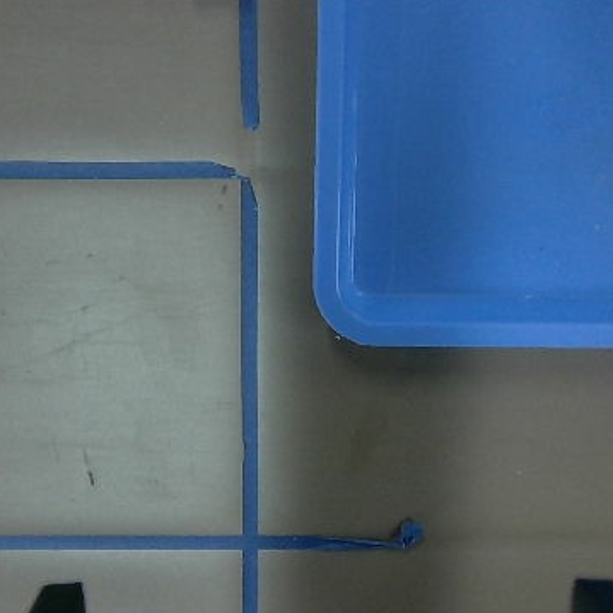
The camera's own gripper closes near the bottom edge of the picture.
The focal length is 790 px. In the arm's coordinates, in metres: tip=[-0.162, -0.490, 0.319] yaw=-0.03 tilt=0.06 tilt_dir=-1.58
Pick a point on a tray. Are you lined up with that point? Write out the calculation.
Tray: pixel (564, 123)
Where the gripper would land: (294, 308)
Error right in the image ≈ 0.158 m
Error up in the image ≈ 0.108 m
Image right, in the arm's axes = (cos(yaw), sin(yaw)) = (cos(-0.03), sin(-0.03)) = (1.000, -0.030)
Image up, in the arm's axes = (-sin(yaw), cos(yaw)) = (0.030, 1.000)
Move = error right × image right + error up × image up = 0.158 × (1.000, -0.030) + 0.108 × (0.030, 1.000) = (0.161, 0.103) m
Goal = tip + move = (-0.162, -0.490) + (0.161, 0.103) = (-0.001, -0.387) m
Distance to move = √(0.161² + 0.103²) = 0.191 m
Lined up (within 0.02 m)? 0.191 ≥ 0.02, so no
